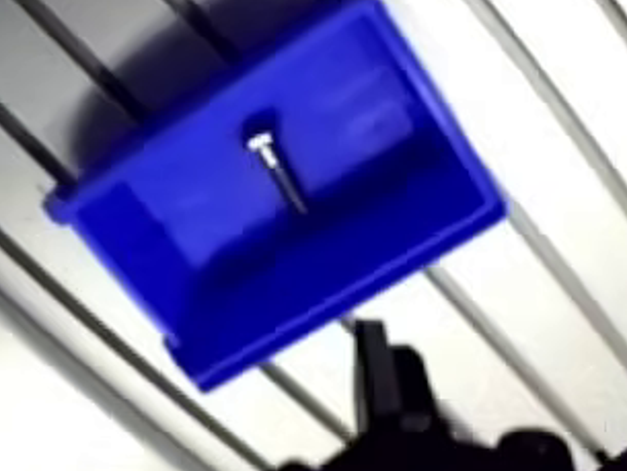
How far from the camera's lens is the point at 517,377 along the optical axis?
42.3 cm

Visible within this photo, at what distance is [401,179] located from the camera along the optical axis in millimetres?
360

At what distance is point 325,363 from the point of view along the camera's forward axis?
41.2 cm

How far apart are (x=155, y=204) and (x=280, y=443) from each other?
156 millimetres

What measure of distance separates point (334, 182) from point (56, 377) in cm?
18.0

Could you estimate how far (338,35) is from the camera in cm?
34.4

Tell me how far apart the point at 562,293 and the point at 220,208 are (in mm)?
182

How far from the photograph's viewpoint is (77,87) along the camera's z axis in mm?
351

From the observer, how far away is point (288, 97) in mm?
354

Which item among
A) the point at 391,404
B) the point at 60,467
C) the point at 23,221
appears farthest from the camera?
the point at 60,467

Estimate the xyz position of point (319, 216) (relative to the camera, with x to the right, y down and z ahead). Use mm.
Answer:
(3, -9, 373)

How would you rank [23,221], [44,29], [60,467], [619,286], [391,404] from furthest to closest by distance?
[60,467]
[619,286]
[23,221]
[44,29]
[391,404]

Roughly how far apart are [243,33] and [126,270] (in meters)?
0.119

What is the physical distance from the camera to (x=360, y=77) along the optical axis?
352mm

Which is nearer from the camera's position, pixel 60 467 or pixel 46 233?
pixel 46 233

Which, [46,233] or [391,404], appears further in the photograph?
[46,233]

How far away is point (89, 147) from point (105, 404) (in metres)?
0.142

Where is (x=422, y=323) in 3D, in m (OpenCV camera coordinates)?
(0.056, 0.046, 0.404)

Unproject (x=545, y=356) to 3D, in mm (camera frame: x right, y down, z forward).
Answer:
(127, 66, 416)

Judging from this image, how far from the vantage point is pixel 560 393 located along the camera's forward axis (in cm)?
42.6

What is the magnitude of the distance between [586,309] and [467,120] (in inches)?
5.19

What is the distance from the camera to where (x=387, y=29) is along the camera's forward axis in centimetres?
27.4

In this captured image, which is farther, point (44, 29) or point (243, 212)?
point (243, 212)
